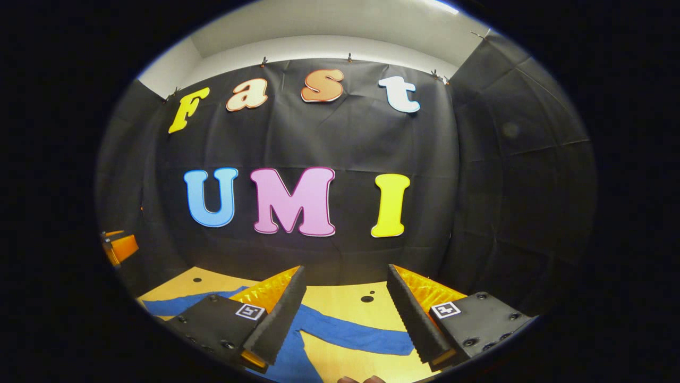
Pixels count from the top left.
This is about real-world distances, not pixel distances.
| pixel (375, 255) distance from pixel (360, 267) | 9.7 cm |
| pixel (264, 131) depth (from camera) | 64.5 cm |
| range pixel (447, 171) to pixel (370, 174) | 39.7 cm |
